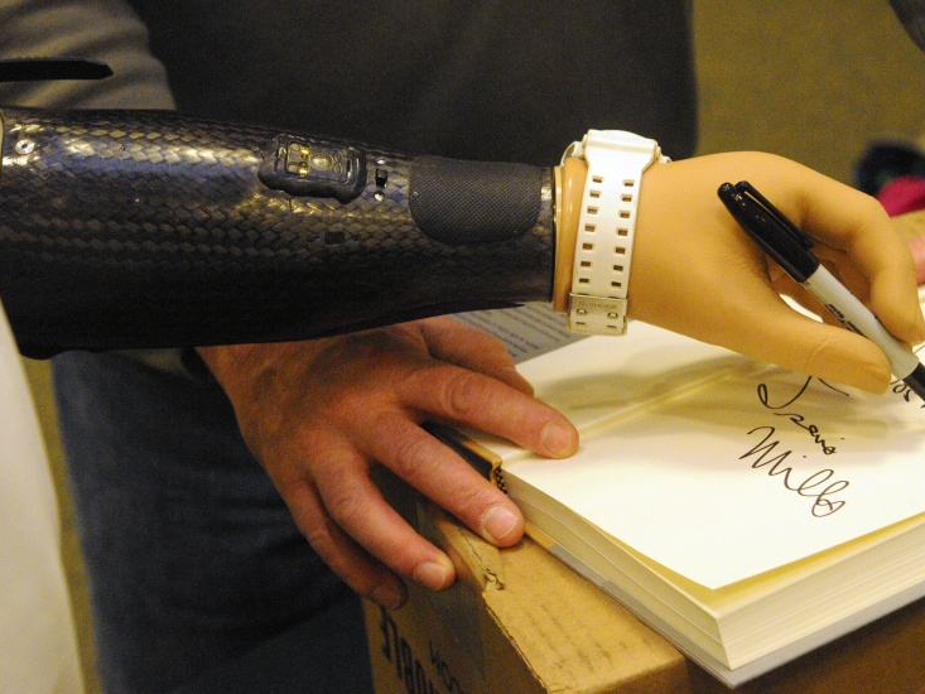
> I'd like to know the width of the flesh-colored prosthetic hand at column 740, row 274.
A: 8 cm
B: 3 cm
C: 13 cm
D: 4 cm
A
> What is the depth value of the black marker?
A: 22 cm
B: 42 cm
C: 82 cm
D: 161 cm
B
